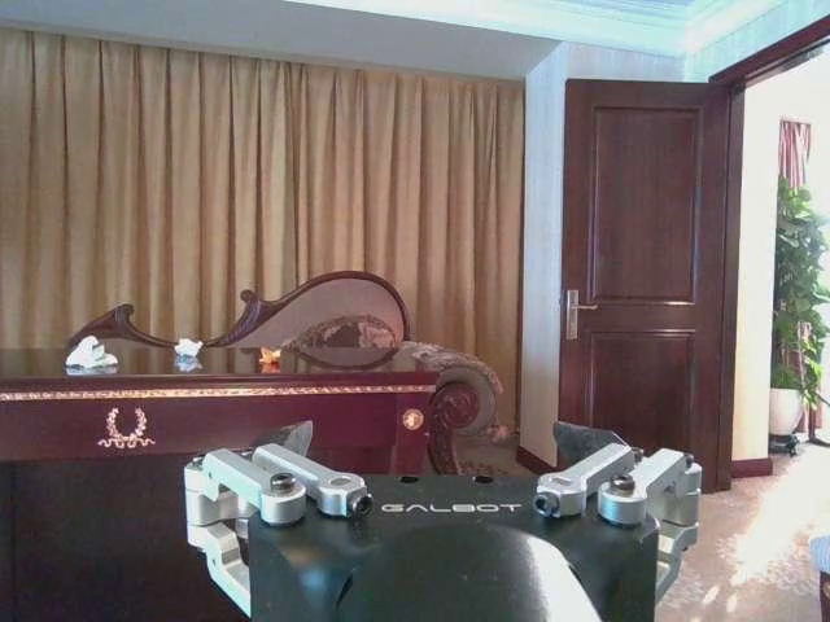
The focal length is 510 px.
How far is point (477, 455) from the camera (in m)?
2.960
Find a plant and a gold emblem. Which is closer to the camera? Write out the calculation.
Plant: pixel (799, 329), depth ≈ 303.6 cm
Gold emblem: pixel (134, 439), depth ≈ 92.3 cm
Comparison: 92.3 < 303.6
Answer: gold emblem
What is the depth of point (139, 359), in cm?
108.8
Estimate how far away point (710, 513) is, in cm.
220.0
